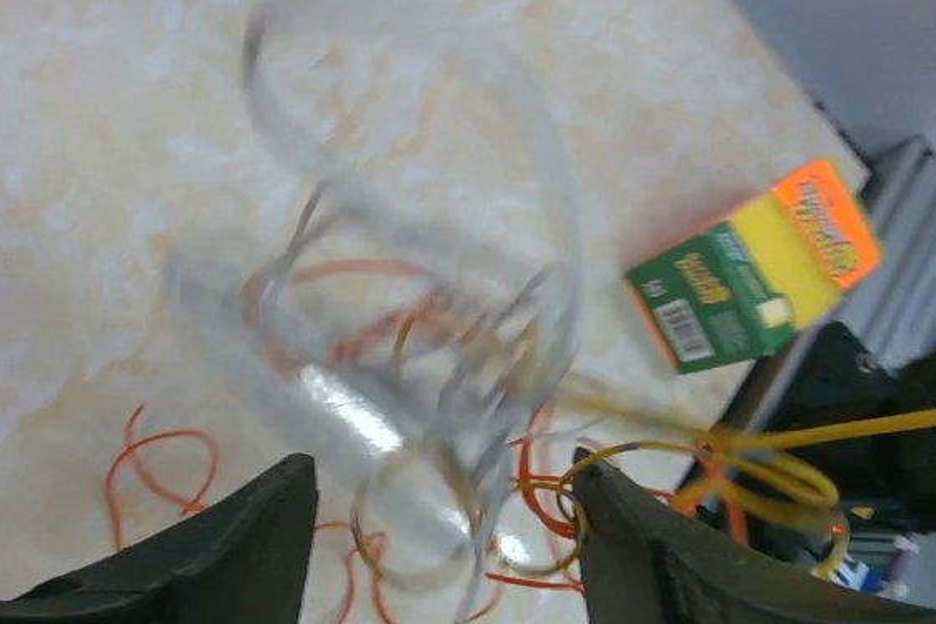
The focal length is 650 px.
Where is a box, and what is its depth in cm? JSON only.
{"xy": [730, 293], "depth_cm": 33.1}
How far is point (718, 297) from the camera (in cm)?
33.8
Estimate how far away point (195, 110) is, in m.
0.306
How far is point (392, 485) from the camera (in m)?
0.311
